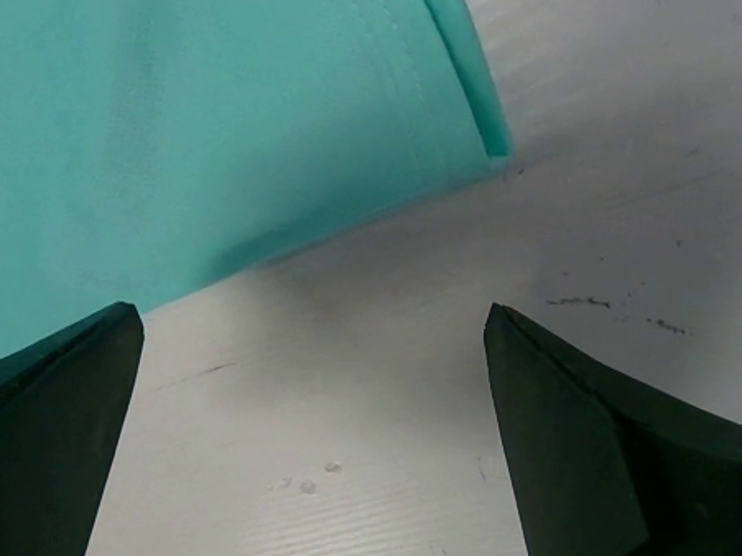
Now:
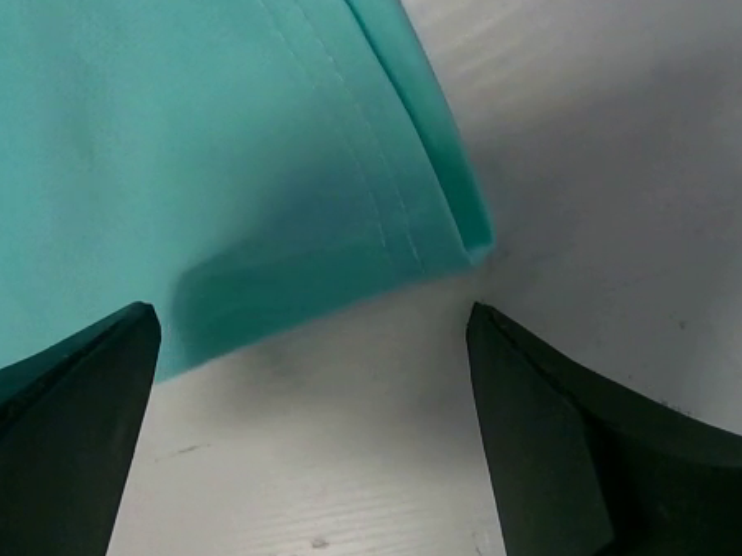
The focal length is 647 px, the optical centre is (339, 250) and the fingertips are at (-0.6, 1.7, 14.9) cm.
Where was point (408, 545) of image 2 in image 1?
[417, 470]
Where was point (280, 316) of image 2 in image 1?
[312, 233]
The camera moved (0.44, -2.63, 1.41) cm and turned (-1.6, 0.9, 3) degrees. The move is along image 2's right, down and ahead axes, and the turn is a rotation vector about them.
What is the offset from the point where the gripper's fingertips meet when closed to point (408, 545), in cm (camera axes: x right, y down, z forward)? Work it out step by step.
In image 1: (417, 470)
Lens distortion: small
Corrected for the turn = (417, 470) rotated by (1.6, -0.9, -3) degrees = (417, 446)
Shift in y = 446 − 545 = -99 px
Pixels from centre = 446 − 250 = 196 px
Depth = (focal length × move down − pixels from centre × move ahead) / shift = (647 × (-2.63) − 196 × 1.41) / (-99) = (-1701.61 − 276.36) / (-99) = -1977.97 / (-99) = 20.0 cm
Right of the camera = (x − centre x) × depth / focal length = (408 − 339) × 20.0 / 647 = 2.1 cm
Down from the camera = (y − centre y) × depth / focal length = (545 − 250) × 20.0 / 647 = 9.1 cm
From the fingertips = (right, down, depth) − fingertips = (2.1, 9.1, 20.0) − (-0.6, 1.7, 14.9) = (2.7, 7.4, 5.1) cm
Between the fingers? no
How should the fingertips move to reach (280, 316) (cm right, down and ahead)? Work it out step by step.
In image 1: (312, 233)
Lens distortion: small
Corrected for the turn = (312, 233) rotated by (1.6, -0.9, -3) degrees = (300, 217)
Shift in y = 217 − 316 = -99 px
Pixels from centre = 217 − 250 = -33 px
Depth = (focal length × move down − pixels from centre × move ahead) / shift = (647 × (-2.63) − (-33) × 1.41) / (-99) = (-1701.61 − (-46.53)) / (-99) = -1655.08 / (-99) = 16.7 cm
Right of the camera = (x − centre x) × depth / focal length = (280 − 339) × 16.7 / 647 = -1.5 cm
Down from the camera = (y − centre y) × depth / focal length = (316 − 250) × 16.7 / 647 = 1.7 cm
From the fingertips = (right, down, depth) − fingertips = (-1.5, 1.7, 16.7) − (-0.6, 1.7, 14.9) = (-0.9, 0.0, 1.8) cm
Between the fingers? maybe
